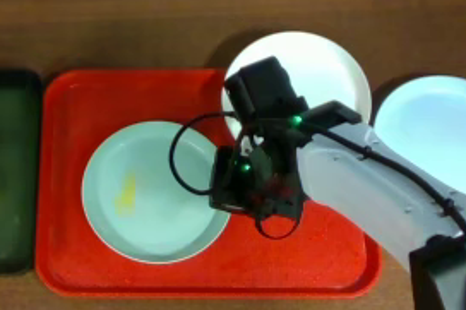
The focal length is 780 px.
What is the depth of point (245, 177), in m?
0.809
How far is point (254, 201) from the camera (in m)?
0.815
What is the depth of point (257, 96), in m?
0.734
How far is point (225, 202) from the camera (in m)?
0.828
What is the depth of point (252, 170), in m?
0.790
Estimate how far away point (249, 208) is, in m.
0.832
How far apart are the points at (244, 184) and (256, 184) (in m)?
0.029
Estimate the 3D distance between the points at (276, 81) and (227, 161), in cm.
13.2
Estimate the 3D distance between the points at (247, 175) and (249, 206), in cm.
4.4
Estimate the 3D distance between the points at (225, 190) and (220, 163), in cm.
3.0
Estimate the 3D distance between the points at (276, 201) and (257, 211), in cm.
4.3
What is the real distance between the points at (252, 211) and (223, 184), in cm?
4.2
